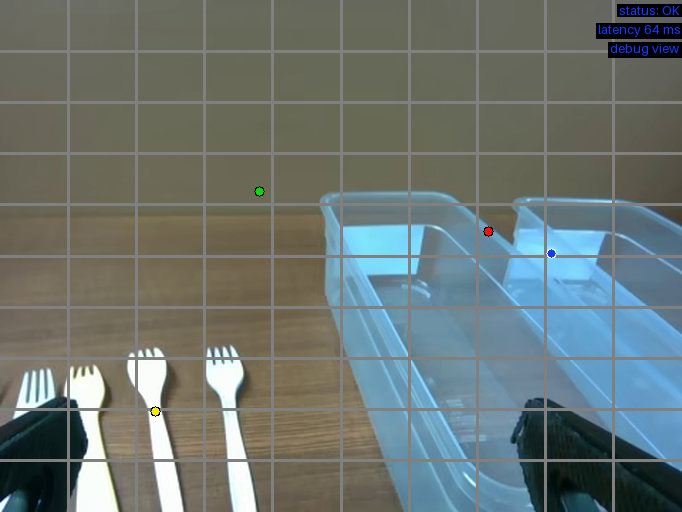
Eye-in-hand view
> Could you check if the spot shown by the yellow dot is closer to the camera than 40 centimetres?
Yes.
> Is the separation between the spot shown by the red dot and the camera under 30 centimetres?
No.
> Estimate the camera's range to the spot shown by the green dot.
Around 61.5 centimetres.
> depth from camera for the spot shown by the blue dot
Around 47.0 centimetres.
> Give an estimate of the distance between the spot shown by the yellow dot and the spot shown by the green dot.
Around 36.1 centimetres.
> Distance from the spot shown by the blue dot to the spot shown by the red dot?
Around 10.5 centimetres.
